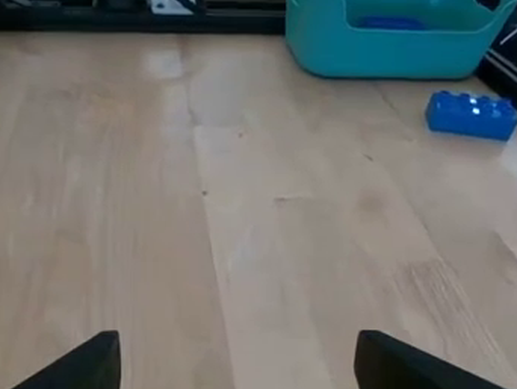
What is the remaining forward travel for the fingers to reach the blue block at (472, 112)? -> 30.9cm
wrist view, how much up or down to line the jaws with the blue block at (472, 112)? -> Up by 3.5cm
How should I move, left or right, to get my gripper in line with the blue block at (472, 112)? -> Right
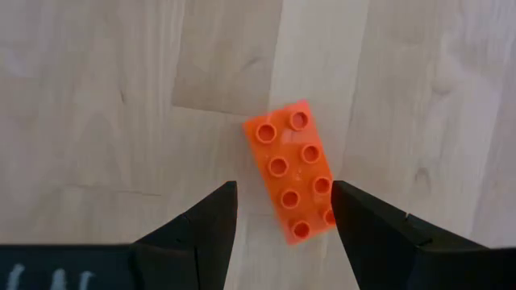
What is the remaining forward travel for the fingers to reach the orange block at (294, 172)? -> 1.6cm
